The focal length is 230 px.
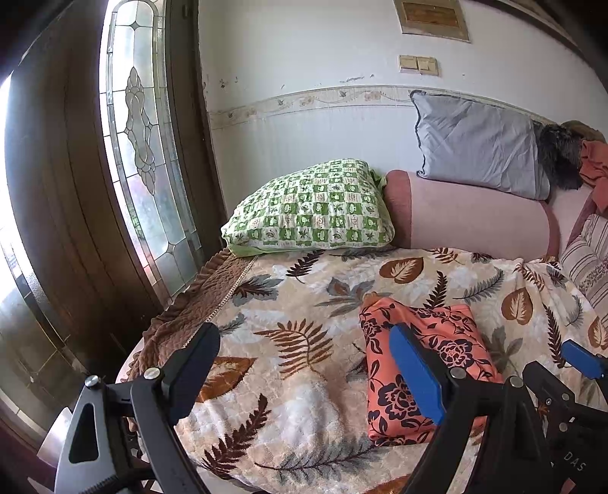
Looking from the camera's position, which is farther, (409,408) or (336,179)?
(336,179)

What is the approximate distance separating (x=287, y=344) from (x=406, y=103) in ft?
3.353

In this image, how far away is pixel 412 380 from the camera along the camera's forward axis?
0.085m

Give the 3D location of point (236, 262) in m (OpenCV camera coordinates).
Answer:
(-0.215, 0.001, 0.738)

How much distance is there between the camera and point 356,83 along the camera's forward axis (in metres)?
0.796

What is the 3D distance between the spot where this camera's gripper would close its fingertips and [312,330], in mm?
357

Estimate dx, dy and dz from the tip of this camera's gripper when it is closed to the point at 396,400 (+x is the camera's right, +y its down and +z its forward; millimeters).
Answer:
(123, 148, 120)

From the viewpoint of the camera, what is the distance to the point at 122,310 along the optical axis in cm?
70.7

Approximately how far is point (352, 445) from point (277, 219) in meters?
0.606

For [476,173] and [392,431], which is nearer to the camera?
[392,431]

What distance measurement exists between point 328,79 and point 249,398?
118.6 centimetres

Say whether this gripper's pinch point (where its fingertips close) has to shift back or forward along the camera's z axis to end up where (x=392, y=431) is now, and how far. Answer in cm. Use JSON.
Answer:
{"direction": "forward", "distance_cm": 9.5}

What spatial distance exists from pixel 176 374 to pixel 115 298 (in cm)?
91.3

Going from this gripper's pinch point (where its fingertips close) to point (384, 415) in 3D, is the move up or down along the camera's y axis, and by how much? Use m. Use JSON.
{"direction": "down", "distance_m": 0.165}

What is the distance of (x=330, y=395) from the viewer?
322mm

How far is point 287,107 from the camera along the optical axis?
0.950 metres

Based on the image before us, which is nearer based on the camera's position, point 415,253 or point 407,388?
point 407,388

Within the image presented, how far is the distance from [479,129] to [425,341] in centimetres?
85.7

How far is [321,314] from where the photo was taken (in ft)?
1.697

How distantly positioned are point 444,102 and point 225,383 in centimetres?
113.7

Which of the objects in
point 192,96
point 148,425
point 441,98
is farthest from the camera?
point 192,96

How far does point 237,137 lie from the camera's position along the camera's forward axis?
1099mm

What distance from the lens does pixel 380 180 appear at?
34.28 inches

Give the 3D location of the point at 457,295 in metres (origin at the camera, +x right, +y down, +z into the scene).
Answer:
(0.406, 0.088, 0.512)

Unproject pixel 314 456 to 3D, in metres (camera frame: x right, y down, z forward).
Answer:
(0.016, 0.282, 0.250)

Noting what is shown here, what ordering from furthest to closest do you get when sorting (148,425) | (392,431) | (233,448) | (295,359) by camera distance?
(295,359) → (233,448) → (392,431) → (148,425)

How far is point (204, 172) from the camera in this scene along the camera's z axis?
1094 millimetres
